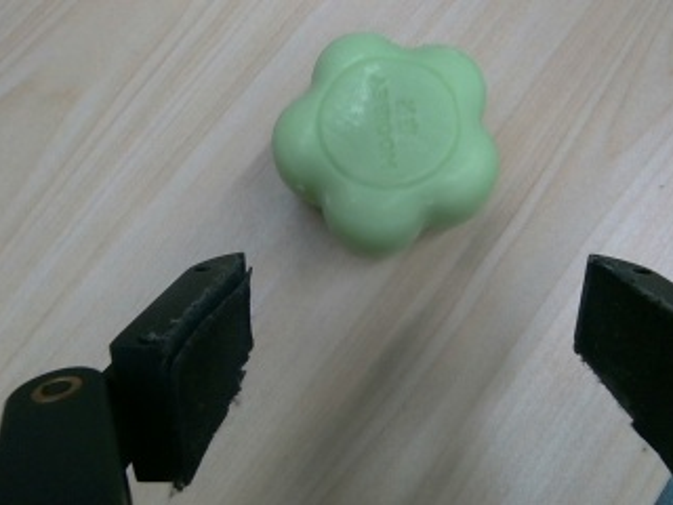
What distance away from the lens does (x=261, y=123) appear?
0.165 metres

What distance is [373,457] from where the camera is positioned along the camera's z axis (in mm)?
143

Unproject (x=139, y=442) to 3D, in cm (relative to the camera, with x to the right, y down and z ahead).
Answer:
(-2.9, 2.8, 7.0)

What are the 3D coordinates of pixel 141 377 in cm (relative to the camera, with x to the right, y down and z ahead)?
(-2.8, 1.8, 6.8)

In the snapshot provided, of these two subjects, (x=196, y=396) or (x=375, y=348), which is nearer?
(x=196, y=396)

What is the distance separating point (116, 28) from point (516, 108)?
0.151 meters

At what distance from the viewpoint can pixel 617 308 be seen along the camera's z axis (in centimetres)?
8.1

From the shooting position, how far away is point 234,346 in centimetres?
8.7

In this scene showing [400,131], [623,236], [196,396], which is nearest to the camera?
[196,396]

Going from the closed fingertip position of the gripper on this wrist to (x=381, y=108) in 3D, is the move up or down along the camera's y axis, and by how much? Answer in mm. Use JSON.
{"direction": "up", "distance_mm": 47}

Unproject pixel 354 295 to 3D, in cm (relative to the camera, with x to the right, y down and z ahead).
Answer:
(0.6, 1.4, 15.1)

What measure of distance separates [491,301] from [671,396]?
0.079 m

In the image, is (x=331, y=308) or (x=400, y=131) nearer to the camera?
(x=400, y=131)

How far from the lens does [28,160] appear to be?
0.172m

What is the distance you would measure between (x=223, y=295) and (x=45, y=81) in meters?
0.145

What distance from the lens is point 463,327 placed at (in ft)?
0.478

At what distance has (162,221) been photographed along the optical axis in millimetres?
163

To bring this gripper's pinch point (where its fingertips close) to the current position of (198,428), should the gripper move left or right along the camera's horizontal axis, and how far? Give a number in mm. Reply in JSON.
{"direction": "left", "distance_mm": 41}

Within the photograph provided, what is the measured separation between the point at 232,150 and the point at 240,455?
0.102 metres

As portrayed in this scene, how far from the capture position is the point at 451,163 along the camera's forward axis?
4.71 inches

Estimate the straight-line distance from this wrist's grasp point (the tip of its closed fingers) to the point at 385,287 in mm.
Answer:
39

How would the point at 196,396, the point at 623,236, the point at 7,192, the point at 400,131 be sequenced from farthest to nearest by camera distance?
the point at 7,192
the point at 623,236
the point at 400,131
the point at 196,396

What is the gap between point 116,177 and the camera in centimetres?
16.7

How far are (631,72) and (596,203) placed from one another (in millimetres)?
51

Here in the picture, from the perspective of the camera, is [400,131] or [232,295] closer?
[232,295]

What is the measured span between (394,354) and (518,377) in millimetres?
40

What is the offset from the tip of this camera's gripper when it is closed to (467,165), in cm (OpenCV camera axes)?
(1.6, -3.1, 0.8)
